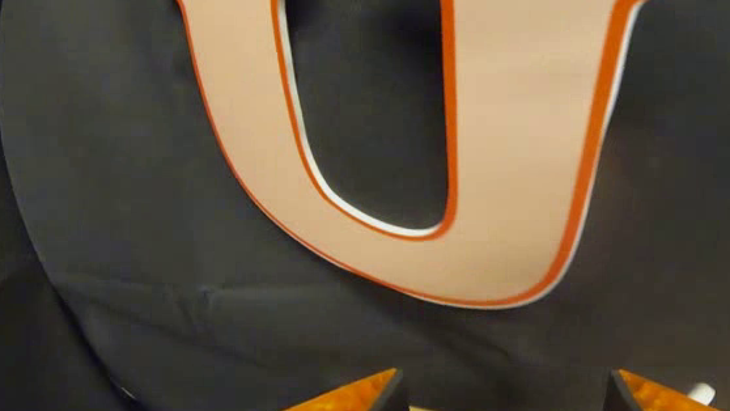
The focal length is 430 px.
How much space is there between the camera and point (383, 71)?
22.2cm

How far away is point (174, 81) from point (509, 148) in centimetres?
26.7

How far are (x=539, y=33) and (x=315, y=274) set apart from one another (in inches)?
11.43

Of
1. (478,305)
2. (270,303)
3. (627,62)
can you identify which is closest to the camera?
(627,62)

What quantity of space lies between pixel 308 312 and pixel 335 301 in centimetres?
4.1

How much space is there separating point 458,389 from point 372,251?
24.3 centimetres

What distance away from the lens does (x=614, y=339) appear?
266mm

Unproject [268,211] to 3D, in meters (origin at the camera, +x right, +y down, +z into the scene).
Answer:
(-0.080, 0.005, 0.338)

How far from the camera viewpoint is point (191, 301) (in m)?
0.450

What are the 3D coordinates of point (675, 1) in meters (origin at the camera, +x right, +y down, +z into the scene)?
(0.127, -0.106, 0.126)

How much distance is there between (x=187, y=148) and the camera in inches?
13.12

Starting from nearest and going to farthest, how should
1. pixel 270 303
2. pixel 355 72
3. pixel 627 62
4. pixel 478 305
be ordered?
pixel 627 62, pixel 355 72, pixel 478 305, pixel 270 303

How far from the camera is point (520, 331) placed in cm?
29.7

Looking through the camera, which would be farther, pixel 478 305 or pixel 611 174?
pixel 478 305

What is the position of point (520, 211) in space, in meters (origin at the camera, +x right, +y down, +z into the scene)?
(0.083, 0.004, 0.215)

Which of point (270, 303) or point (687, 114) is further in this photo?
point (270, 303)

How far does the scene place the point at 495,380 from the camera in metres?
0.370

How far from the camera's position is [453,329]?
0.336 meters

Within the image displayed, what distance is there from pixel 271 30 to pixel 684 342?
39.0cm

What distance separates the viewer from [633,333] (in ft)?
0.831

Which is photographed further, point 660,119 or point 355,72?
point 355,72

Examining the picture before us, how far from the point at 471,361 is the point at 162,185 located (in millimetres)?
344

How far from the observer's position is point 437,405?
47.6 centimetres
